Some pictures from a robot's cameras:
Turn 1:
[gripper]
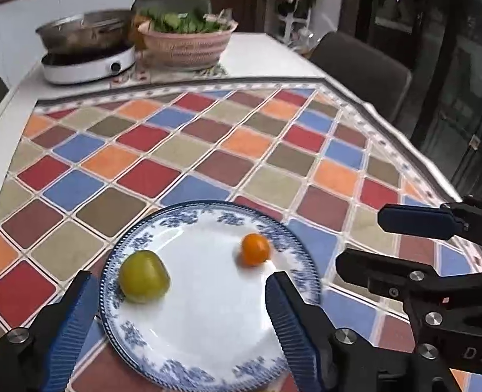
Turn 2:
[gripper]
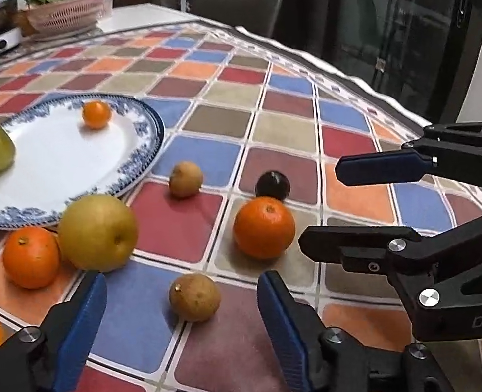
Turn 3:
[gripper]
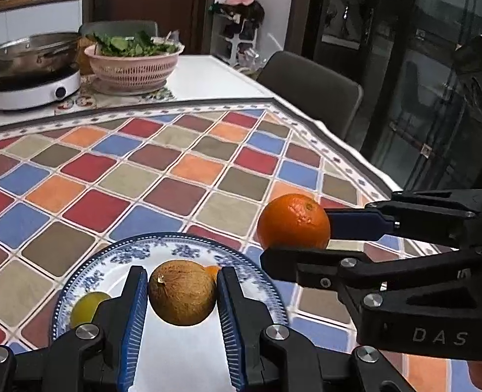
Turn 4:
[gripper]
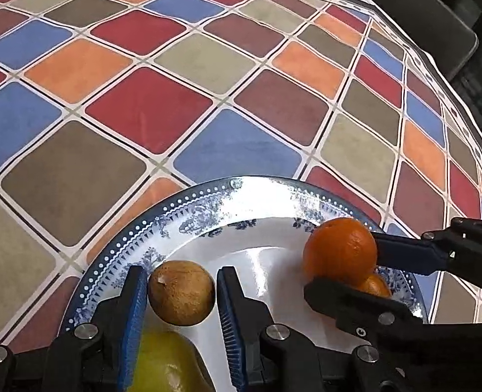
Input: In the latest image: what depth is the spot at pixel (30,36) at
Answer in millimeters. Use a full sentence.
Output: Along the camera's viewing axis, the spot at pixel (30,36) is 204 millimeters out.
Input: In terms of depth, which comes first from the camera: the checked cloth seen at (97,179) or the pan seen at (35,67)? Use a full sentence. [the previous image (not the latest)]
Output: Checking the checked cloth seen at (97,179) against the pan seen at (35,67), the one with less depth is the checked cloth.
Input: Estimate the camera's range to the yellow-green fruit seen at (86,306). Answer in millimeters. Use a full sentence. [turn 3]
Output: The yellow-green fruit seen at (86,306) appears at a camera distance of 205 millimeters.
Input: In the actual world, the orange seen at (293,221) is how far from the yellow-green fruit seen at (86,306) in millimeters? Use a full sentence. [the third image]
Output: In the real scene, the orange seen at (293,221) and the yellow-green fruit seen at (86,306) are separated by 172 millimeters, point to point.
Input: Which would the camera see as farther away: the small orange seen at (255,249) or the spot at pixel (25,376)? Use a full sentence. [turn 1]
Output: Between the small orange seen at (255,249) and the spot at pixel (25,376), the greater distance from the camera belongs to the small orange seen at (255,249).
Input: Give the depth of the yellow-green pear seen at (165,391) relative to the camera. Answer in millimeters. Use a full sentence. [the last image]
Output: From the lens, the yellow-green pear seen at (165,391) is about 84 millimeters away.
